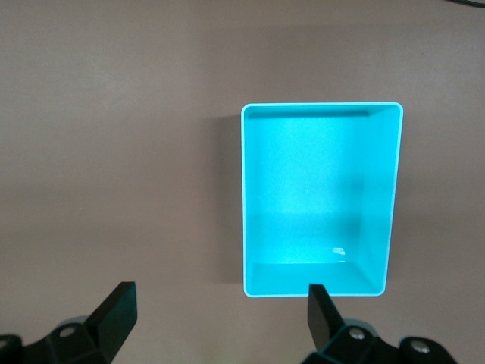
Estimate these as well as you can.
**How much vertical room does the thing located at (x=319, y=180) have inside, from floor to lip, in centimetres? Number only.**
9.1

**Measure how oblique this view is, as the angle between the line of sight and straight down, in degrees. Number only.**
12

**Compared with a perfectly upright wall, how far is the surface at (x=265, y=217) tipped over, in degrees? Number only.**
90

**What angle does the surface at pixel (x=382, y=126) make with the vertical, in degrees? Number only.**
4

